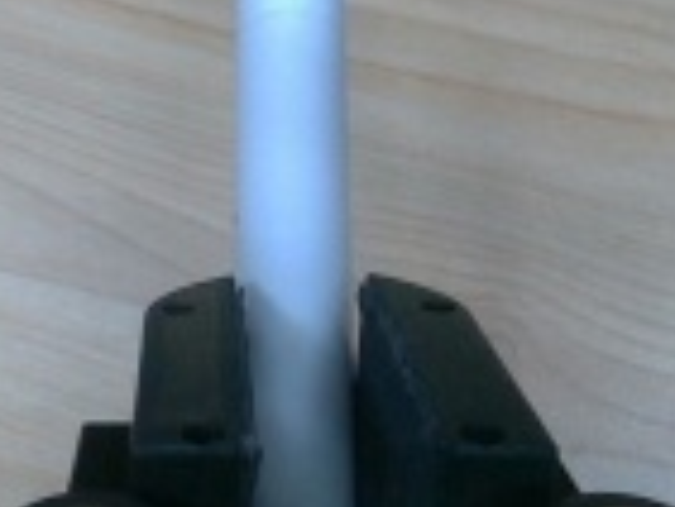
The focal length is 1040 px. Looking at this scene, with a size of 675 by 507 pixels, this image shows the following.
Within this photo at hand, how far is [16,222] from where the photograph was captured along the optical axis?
18.5 cm

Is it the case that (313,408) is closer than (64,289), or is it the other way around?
(313,408)

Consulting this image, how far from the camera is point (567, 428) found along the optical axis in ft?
0.566

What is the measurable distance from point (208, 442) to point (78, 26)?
14.7 centimetres

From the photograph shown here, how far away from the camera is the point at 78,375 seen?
0.565ft

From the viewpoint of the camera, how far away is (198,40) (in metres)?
0.205

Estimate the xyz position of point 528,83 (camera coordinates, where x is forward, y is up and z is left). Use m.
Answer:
(0.203, 0.031, -0.035)

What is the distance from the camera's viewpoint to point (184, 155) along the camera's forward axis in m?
0.193

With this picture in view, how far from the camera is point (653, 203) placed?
19.3 cm

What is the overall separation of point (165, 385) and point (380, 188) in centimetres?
11.0

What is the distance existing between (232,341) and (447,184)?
0.106m

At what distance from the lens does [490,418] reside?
3.20 inches

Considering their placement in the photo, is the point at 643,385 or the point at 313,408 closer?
the point at 313,408

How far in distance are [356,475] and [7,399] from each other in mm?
89

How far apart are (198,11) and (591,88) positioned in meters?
0.076

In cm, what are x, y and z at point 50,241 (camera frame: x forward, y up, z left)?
(18.4, 0.2, 5.2)

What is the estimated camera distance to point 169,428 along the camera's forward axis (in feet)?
0.257

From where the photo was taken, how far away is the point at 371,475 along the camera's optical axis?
9.5 centimetres

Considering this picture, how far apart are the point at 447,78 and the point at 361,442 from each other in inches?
4.52

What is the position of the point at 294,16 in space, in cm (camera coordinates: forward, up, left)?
(11.1, 2.5, 0.5)
